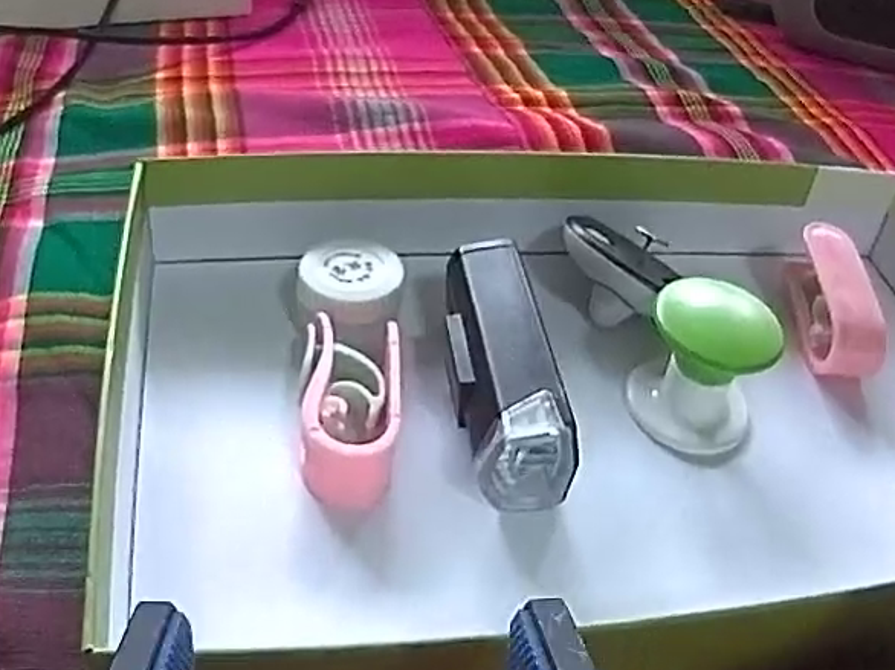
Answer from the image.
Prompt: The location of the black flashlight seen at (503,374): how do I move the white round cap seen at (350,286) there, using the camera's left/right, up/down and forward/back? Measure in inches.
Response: right: 1.3, then down: 0.9, then back: 1.1

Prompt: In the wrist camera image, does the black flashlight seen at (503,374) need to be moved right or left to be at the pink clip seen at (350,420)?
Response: left

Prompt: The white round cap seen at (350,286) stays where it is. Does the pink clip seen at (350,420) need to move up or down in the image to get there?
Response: up

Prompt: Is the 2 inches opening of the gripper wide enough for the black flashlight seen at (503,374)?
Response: Yes

